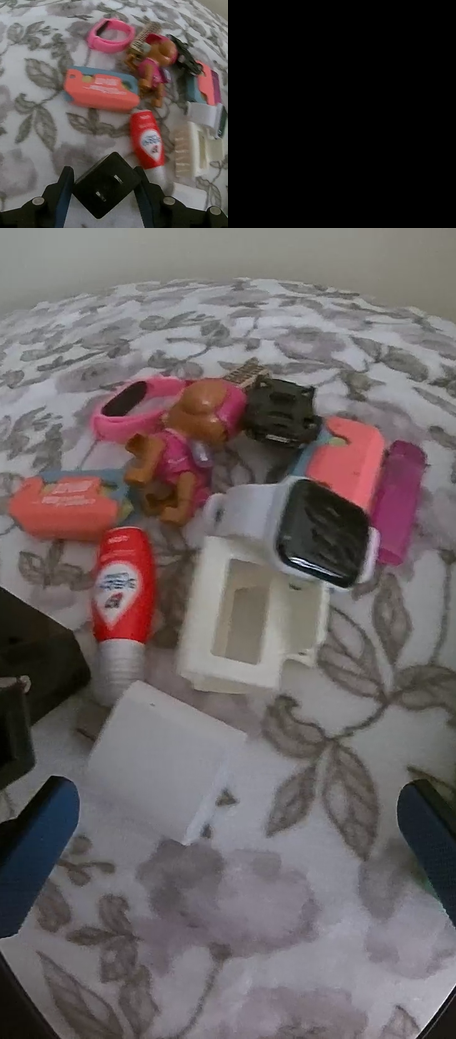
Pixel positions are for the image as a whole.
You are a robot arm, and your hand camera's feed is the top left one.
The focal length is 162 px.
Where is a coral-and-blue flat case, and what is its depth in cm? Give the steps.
Location: (99, 90)
Edge pixels: (63, 83), (139, 95)
Size in the image = sqrt((139 - 63)^2 + (95 - 83)^2) = 77 px
Real size ≈ 7.0 cm
Distance from the camera = focal length * real size / size in the image = 162 * 7.0 / 77 = 14.7 cm
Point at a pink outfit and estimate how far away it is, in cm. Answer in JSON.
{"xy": [152, 66], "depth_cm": 14.8}
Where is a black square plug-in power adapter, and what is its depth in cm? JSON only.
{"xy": [107, 189], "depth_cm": 9.1}
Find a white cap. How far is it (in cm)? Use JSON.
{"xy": [155, 175], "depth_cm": 13.8}
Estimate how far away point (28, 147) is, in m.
0.141
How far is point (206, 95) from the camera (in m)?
0.164
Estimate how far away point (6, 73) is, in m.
0.158
